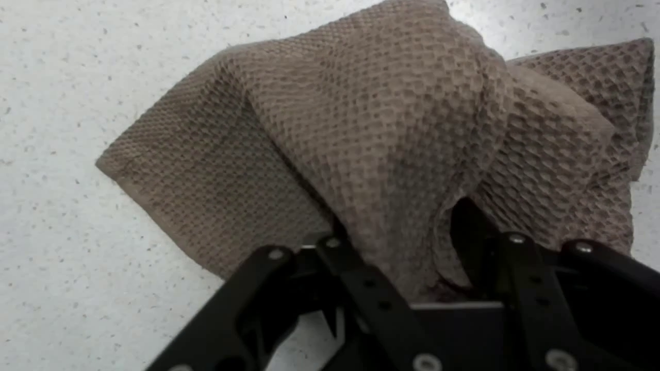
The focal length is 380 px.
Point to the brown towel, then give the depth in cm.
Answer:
(370,114), 12.6 cm

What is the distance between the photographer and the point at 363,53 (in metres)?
0.14

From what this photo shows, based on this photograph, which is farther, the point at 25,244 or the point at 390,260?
the point at 25,244

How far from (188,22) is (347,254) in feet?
0.51

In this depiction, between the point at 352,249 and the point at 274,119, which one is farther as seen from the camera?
the point at 274,119

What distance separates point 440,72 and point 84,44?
19.4 cm

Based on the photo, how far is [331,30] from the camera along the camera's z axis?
0.571 ft

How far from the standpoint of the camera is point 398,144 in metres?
0.12

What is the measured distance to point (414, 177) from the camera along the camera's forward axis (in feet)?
0.43

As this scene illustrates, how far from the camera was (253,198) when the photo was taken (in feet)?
0.63

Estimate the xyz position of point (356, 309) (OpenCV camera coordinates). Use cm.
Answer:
(0.6, 2.9, 9.0)

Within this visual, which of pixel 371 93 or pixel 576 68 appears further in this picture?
pixel 576 68

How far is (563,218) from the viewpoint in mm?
154

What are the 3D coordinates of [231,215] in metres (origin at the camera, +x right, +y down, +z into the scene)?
(-0.053, 0.015, 0.200)

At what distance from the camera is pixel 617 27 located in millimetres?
178

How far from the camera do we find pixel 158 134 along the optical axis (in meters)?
0.20

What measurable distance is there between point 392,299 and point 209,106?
0.14m
